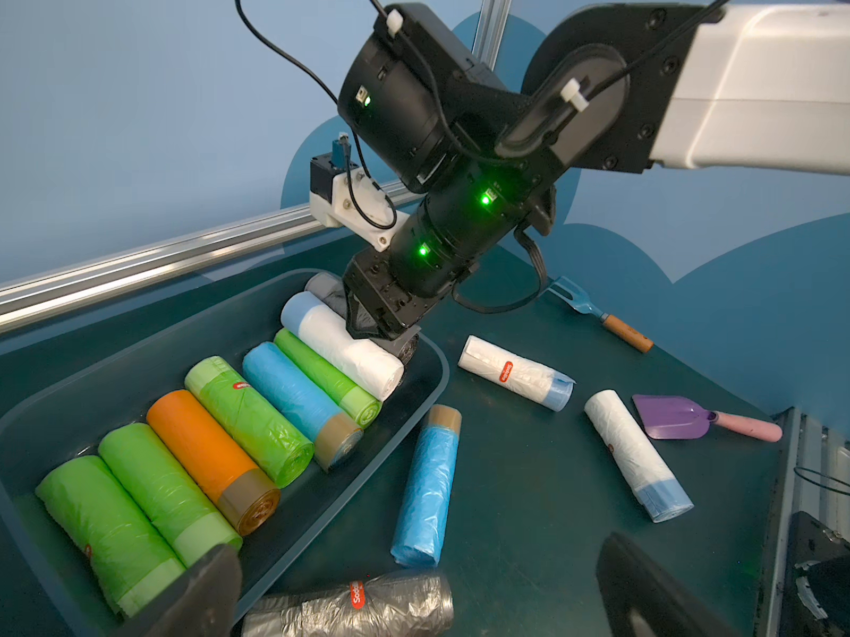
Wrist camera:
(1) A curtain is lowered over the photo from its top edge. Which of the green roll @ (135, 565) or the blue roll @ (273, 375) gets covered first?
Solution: the blue roll
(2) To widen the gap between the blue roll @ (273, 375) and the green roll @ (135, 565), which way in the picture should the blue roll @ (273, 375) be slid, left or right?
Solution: right
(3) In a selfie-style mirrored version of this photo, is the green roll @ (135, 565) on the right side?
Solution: yes
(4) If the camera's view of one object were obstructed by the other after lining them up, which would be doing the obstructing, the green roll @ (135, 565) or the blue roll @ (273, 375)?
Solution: the green roll
